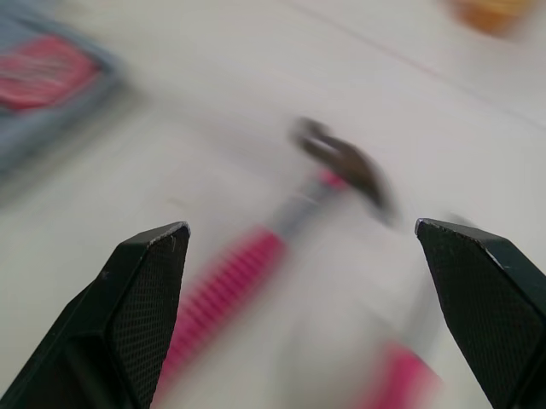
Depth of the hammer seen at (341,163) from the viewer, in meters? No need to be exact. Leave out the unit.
0.21
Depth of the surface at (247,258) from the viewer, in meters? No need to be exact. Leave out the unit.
0.17
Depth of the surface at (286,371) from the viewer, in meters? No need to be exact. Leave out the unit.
0.15
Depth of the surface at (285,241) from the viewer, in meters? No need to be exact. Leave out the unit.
0.18
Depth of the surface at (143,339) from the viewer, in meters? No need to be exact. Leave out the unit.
0.07
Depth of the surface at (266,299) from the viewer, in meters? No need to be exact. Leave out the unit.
0.16
